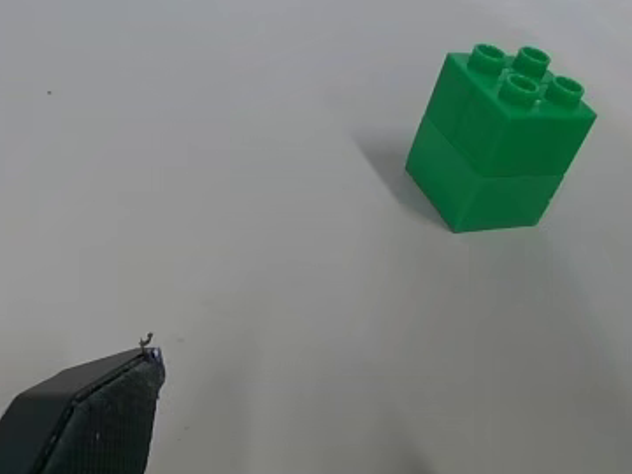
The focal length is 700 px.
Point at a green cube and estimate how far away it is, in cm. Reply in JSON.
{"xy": [501, 139], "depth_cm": 17.3}
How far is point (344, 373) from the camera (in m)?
0.146
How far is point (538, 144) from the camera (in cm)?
17.9
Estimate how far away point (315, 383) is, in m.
0.143
